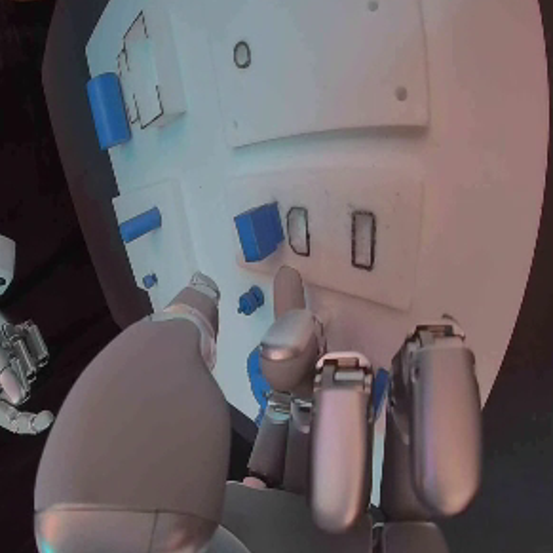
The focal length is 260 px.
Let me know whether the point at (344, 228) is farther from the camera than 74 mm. yes
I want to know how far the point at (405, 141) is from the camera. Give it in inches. 4.1
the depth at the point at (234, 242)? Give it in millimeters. 181
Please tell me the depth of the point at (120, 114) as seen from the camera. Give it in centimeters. 19.9
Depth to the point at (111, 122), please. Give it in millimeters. 195
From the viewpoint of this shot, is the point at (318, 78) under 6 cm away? no
